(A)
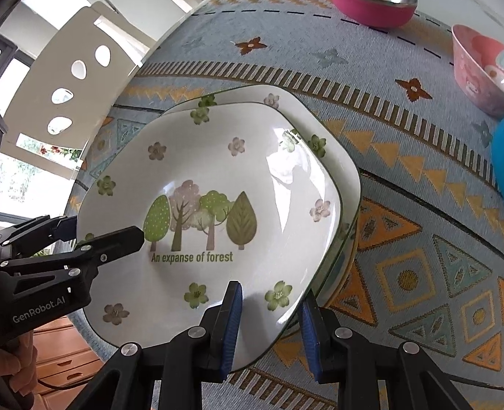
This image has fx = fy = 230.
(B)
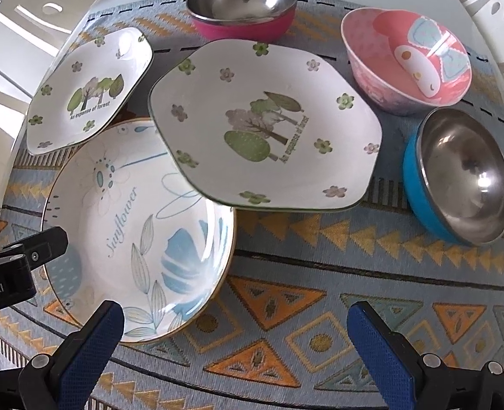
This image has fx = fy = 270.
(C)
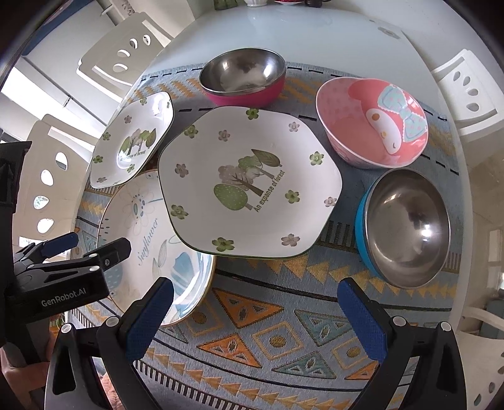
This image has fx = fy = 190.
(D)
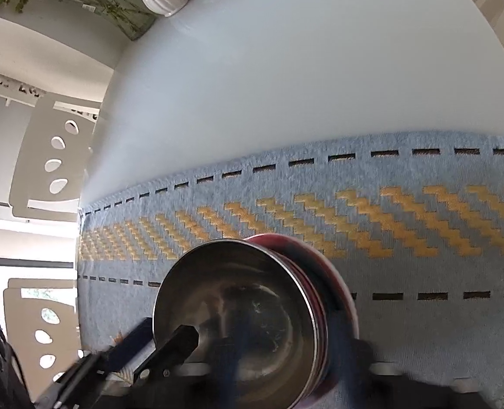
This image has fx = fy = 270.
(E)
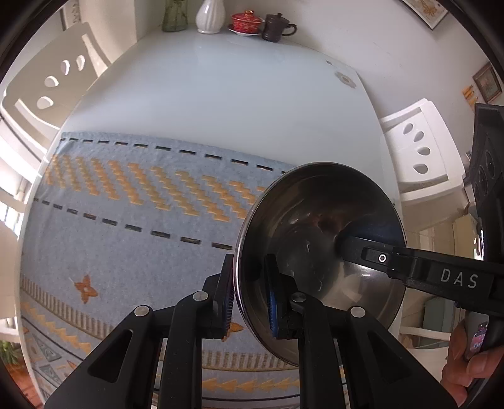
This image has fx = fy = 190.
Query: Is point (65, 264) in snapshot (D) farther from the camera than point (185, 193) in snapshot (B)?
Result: Yes.
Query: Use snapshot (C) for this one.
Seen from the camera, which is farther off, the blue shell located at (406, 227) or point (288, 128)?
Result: Point (288, 128).
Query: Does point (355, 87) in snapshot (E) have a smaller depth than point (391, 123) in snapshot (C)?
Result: No.
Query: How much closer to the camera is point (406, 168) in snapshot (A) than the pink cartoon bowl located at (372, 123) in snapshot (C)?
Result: 5.1 centimetres.
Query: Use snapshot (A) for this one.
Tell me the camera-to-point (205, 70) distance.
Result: Approx. 23.2 centimetres.
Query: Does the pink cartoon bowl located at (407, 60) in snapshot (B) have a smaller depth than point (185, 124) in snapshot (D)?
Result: Yes.
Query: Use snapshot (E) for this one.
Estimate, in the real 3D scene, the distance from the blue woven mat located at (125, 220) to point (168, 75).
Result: Approx. 31.1 centimetres.
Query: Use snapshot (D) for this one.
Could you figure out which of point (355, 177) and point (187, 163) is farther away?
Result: Point (187, 163).
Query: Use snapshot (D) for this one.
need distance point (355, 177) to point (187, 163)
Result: Approx. 20.7 centimetres.
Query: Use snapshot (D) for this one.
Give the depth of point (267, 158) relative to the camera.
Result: Approx. 27.3 centimetres.
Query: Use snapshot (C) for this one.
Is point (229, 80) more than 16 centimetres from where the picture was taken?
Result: Yes.
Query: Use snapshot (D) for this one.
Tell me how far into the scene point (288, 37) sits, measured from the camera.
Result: Approx. 30.5 centimetres.
